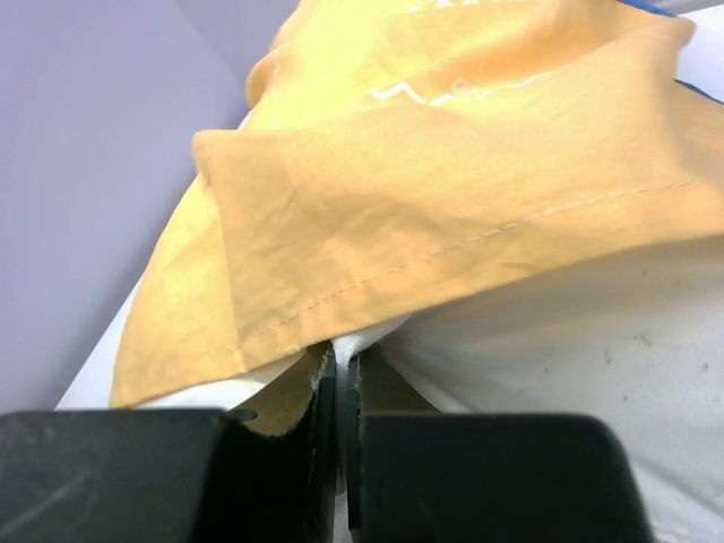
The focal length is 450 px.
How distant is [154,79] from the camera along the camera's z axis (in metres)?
0.722

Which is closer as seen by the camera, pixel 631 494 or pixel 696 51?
pixel 631 494

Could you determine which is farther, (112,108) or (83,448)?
(112,108)

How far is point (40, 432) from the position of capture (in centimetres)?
3.4

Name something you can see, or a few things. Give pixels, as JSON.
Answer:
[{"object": "large plump white fabric pillow", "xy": [566, 352]}]

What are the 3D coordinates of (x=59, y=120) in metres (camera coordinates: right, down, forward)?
(-0.434, -0.220, 0.629)

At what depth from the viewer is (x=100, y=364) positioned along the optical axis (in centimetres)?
61.3

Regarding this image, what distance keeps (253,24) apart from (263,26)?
0.65 inches

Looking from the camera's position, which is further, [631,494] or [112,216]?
[112,216]

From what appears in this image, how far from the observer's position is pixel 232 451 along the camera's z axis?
37mm

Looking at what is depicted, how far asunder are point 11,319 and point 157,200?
26.7cm

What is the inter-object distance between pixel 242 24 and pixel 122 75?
202mm

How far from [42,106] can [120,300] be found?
0.295m

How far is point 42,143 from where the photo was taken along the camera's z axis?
0.616 metres

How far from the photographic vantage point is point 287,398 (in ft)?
0.278

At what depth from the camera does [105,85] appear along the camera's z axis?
670 mm

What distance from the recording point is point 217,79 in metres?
0.804

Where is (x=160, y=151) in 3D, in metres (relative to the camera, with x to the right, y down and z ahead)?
(-0.338, -0.205, 0.736)
